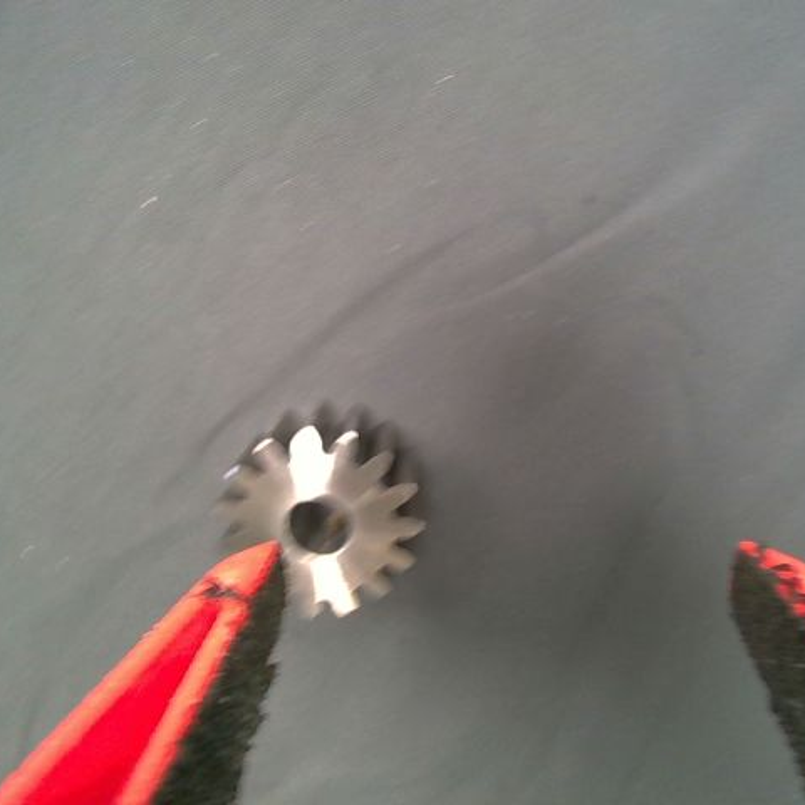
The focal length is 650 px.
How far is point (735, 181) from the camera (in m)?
0.170
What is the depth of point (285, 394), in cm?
17.7
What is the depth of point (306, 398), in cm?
17.8
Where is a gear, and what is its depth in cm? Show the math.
Pixel: (304, 495)
Opposite edges: (266, 438), (389, 584)
Apparent size = sqrt((389 - 266)^2 + (584 - 438)^2) = 191 px
Actual size ≈ 4.8 cm
Depth = focal length * actual size / apparent size = 650 * 4.8 / 191 = 16.3 cm
